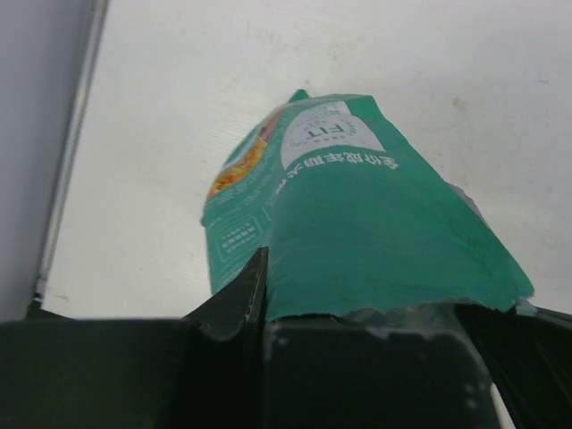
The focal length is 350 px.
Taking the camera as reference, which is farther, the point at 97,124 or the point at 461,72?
the point at 97,124

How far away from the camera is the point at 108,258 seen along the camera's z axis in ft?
1.649

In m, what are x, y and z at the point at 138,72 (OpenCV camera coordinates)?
(-0.199, -0.199, 0.476)

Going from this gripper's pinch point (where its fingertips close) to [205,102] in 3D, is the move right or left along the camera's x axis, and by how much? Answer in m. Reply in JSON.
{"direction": "left", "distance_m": 0.101}

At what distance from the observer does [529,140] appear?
1.439 ft

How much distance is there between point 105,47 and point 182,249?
0.297 m

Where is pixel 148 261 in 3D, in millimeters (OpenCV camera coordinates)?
(-192, 61, 497)

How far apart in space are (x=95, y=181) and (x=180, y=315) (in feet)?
0.739

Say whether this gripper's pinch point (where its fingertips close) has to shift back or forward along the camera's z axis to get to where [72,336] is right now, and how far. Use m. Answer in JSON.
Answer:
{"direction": "back", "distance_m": 0.117}

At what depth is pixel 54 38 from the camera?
1.485ft

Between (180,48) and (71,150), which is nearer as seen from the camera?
(180,48)

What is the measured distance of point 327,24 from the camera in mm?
448

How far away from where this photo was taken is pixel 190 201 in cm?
48.4

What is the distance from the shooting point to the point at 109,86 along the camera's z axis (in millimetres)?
481

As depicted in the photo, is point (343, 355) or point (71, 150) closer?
point (343, 355)

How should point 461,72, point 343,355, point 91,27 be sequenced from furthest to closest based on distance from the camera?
point 91,27 → point 461,72 → point 343,355

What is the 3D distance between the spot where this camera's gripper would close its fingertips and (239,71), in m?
0.383

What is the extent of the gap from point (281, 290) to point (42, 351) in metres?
0.069

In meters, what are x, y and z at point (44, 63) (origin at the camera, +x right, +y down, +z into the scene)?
(-0.311, -0.200, 0.450)

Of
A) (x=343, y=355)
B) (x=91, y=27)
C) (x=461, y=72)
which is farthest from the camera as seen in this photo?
(x=91, y=27)

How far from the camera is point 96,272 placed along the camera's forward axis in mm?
506

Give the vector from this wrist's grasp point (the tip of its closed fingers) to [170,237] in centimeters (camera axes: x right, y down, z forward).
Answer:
(-15.4, 0.9, 34.2)

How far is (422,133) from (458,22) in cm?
14.2

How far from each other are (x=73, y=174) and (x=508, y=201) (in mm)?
592

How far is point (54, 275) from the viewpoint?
1.686 ft

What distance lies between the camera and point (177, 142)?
0.479 m

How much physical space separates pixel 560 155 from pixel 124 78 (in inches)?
22.82
